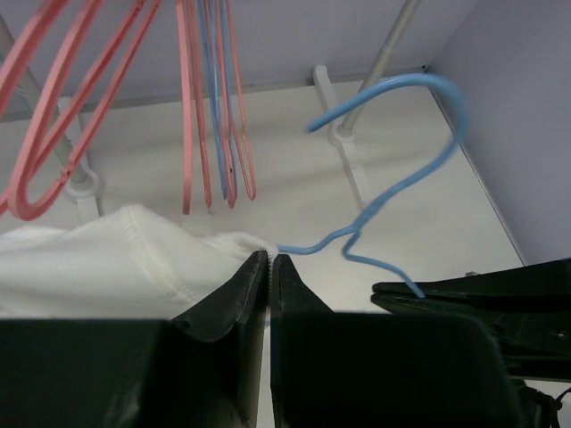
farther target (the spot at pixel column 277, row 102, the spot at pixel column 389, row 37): The spot at pixel column 277, row 102.
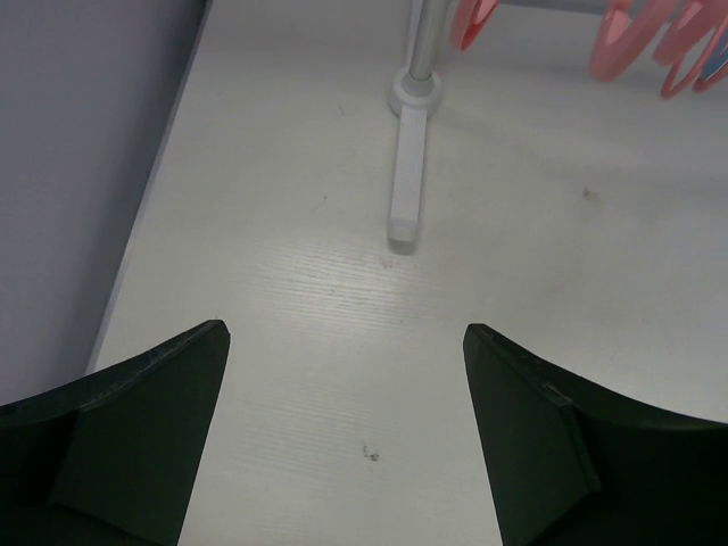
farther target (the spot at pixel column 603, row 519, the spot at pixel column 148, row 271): The spot at pixel column 148, row 271.
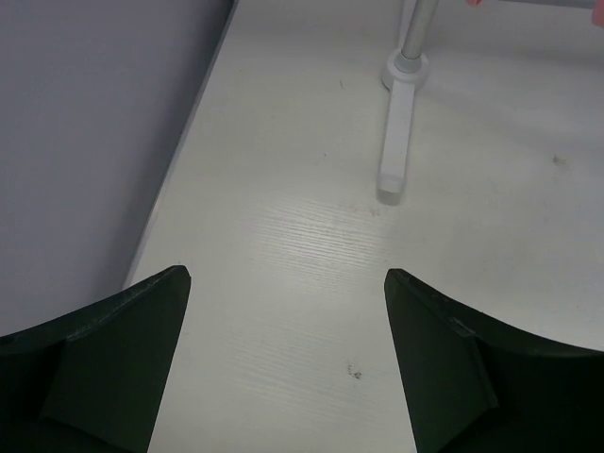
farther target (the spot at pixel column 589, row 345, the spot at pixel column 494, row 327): The spot at pixel column 589, row 345.
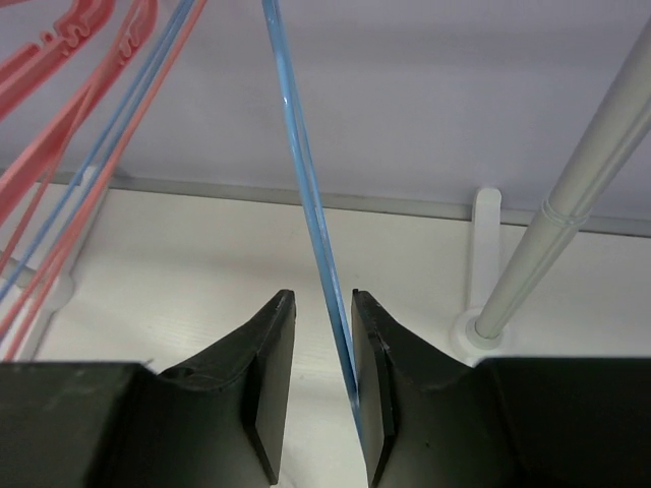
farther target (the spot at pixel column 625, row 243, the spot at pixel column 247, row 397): The spot at pixel column 625, row 243.
